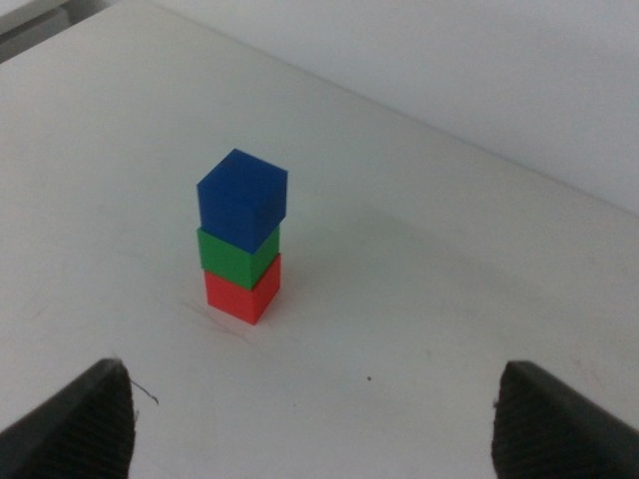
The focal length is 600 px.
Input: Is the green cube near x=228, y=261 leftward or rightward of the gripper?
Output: Left
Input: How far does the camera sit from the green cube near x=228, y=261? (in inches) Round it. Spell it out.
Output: Nineteen inches
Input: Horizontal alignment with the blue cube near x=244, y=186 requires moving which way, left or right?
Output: Left
